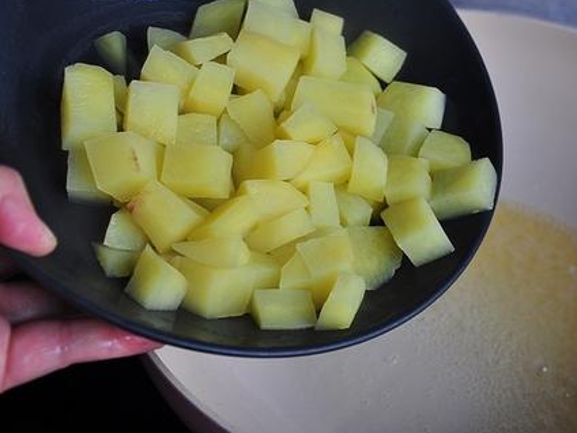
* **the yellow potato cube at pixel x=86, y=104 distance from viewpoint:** 0.475 m
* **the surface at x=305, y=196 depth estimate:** 0.492 m
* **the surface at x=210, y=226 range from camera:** 0.469 m
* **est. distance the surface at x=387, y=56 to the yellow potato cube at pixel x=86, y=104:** 0.116 m
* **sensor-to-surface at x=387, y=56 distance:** 0.538 m
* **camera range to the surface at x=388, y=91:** 0.533 m
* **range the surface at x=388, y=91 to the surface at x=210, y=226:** 0.096 m
